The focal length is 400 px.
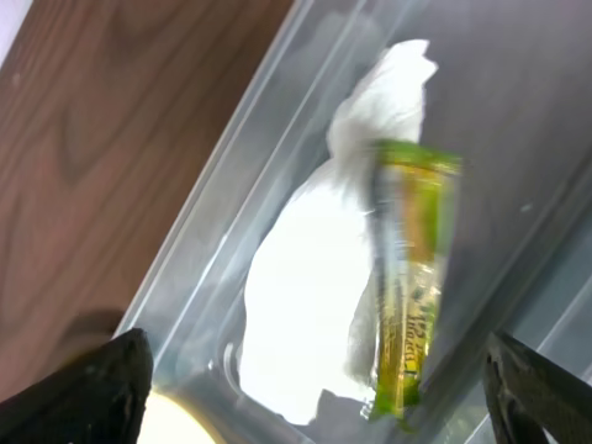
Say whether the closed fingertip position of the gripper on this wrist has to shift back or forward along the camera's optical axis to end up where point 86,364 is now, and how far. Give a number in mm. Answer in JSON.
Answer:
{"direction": "back", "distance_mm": 19}

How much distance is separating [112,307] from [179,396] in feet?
0.258

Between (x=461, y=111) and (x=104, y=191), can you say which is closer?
(x=461, y=111)

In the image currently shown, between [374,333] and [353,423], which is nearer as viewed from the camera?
[374,333]

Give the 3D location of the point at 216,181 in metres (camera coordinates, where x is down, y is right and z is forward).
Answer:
(-0.024, -0.047, 0.241)

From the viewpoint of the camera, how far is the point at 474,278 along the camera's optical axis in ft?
0.688

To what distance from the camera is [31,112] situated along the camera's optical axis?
0.937 ft

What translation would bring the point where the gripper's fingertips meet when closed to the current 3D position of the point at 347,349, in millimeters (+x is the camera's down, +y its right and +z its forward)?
(31, 23, 110)

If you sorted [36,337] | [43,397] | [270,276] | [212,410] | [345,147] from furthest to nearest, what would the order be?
[36,337], [212,410], [270,276], [345,147], [43,397]

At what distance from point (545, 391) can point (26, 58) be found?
13.70 inches

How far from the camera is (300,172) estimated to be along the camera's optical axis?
0.748 feet

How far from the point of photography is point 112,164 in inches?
10.64

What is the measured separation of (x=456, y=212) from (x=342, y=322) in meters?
0.085

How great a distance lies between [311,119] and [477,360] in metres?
0.161

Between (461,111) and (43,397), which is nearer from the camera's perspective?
(43,397)

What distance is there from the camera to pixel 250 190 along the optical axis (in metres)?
0.226

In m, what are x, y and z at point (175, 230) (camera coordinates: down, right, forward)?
(0.005, -0.075, 0.255)

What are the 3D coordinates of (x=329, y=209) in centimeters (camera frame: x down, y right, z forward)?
(-0.7, 1.8, 20.6)

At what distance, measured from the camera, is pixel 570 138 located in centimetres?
19.5

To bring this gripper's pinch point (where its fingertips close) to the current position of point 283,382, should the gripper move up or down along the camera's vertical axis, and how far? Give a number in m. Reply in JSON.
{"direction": "down", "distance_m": 0.049}

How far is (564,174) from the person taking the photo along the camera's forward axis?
196 mm

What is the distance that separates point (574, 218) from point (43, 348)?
1.142 ft

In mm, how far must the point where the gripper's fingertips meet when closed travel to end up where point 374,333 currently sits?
115

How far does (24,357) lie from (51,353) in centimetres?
2.5

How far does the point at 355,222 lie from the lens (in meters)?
0.201

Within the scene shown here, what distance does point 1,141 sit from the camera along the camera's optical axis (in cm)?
29.4

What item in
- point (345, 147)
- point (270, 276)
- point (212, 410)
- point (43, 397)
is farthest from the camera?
point (212, 410)
